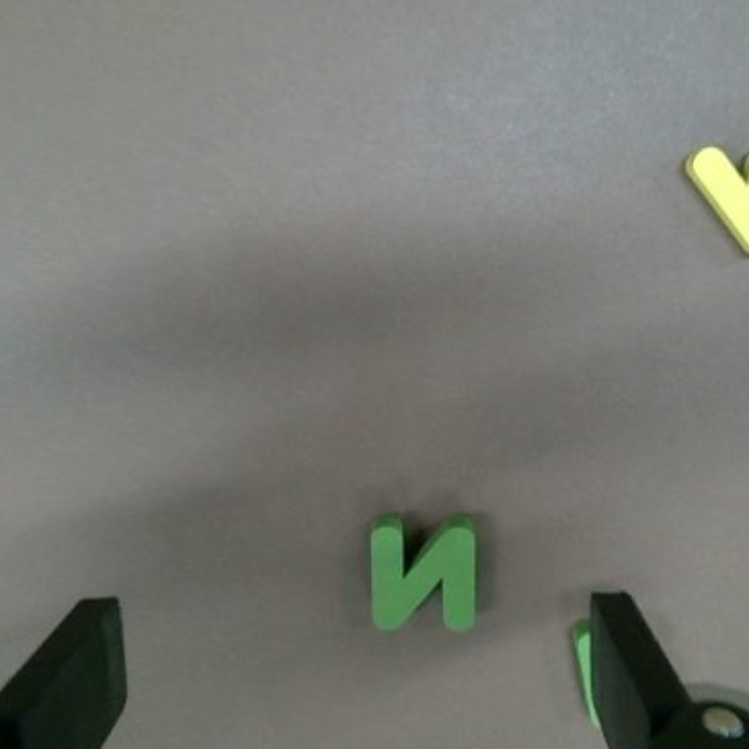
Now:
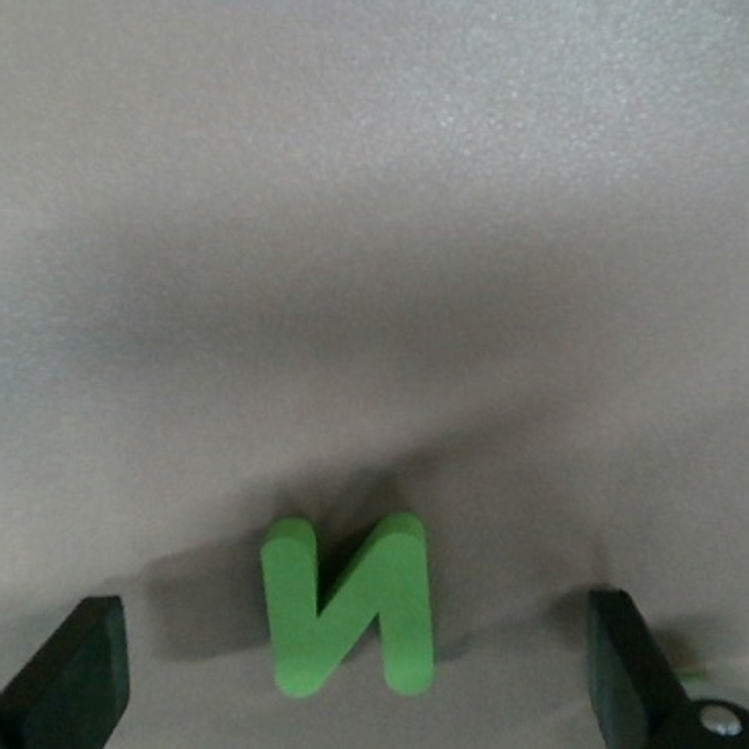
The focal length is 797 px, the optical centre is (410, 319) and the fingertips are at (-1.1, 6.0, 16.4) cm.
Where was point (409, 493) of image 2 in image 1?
[465, 503]
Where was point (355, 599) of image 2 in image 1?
[427, 569]
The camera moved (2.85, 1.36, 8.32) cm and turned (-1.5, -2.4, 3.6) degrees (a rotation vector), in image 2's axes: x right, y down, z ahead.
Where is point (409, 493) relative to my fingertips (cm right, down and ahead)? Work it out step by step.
Match in image 1: (465, 503)
Lens distortion: small
Corrected for the turn = (465, 503) rotated by (1.5, 2.4, -3.6) degrees = (509, 477)
Disparity in x = 509 - 409 = 100 px
Pixels from centre = 509 - 410 = 99 px
Depth = (focal length * move right - pixels from centre * move ahead) / disparity = (797 * 2.85 - 99 * 8.32) / 100 = (2271.45 - 823.68) / 100 = 1447.77 / 100 = 14.5 cm
Right of the camera = (x - centre x) * depth / focal length = (409 - 410) * 14.5 / 797 = 0.0 cm
Down from the camera = (y - centre y) * depth / focal length = (493 - 319) * 14.5 / 797 = 3.2 cm
Offset = (right, down, depth) - fingertips = (0.0, 3.2, 14.5) - (-1.1, 6.0, 16.4) = (1.1, -2.8, -1.9) cm
Between the fingers? no
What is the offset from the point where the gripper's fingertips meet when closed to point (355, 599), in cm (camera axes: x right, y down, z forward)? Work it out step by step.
Match in image 1: (427, 569)
Lens distortion: small
Corrected for the turn = (427, 569) rotated by (1.5, 2.4, -3.6) degrees = (475, 544)
Disparity in x = 475 - 355 = 120 px
Pixels from centre = 475 - 410 = 65 px
Depth = (focal length * move right - pixels from centre * move ahead) / disparity = (797 * 2.85 - 65 * 8.32) / 120 = (2271.45 - 540.8) / 120 = 1730.65 / 120 = 14.4 cm
Right of the camera = (x - centre x) * depth / focal length = (355 - 410) * 14.4 / 797 = -1.0 cm
Down from the camera = (y - centre y) * depth / focal length = (599 - 319) * 14.4 / 797 = 5.1 cm
Offset = (right, down, depth) - fingertips = (-1.0, 5.1, 14.4) - (-1.1, 6.0, 16.4) = (0.1, -0.9, -2.0) cm
Between the fingers? maybe
